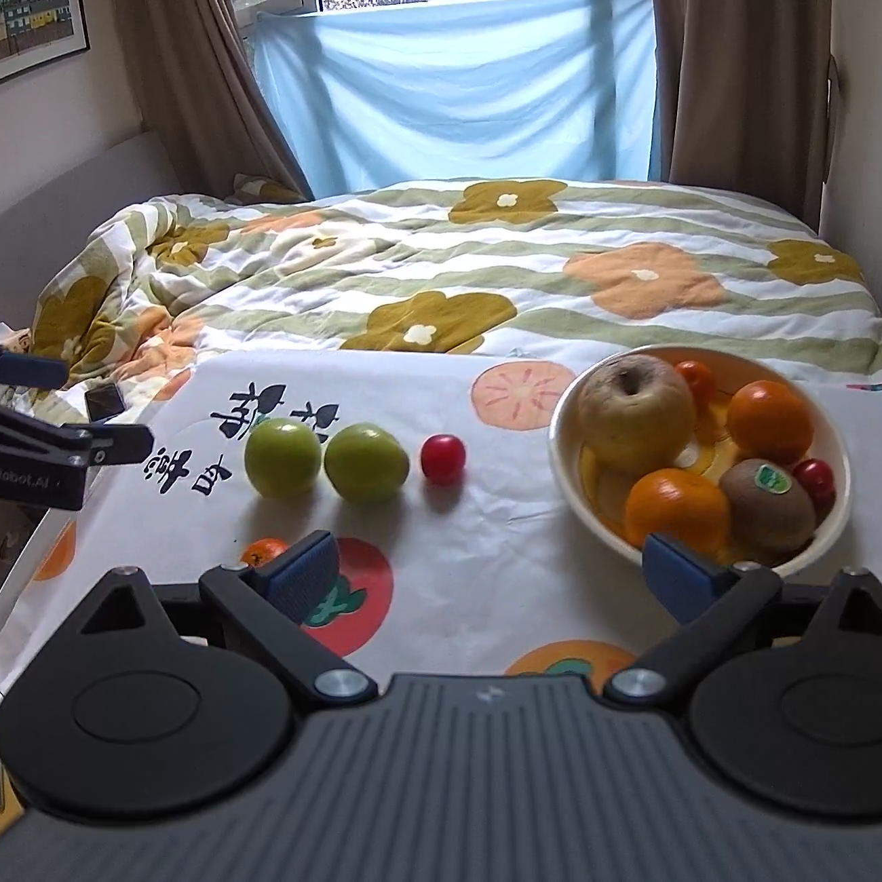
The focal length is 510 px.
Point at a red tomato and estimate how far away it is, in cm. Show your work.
Position in the image: (444, 458)
Endpoints: (443, 434), (443, 487)
Size in pixels = 487 − 434 = 53 px
Physical size ≈ 3.5 cm
Depth = focal length × physical size ÷ size in pixels = 510 × 3.5 ÷ 53 = 33.7 cm
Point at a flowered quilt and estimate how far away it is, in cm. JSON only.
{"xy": [483, 272], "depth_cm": 90.7}
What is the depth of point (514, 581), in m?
0.278
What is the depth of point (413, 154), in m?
1.527
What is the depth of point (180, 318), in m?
0.982
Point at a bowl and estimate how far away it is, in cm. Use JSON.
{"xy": [839, 489], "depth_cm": 25.8}
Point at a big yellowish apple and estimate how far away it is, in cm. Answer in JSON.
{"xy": [632, 418], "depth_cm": 27.8}
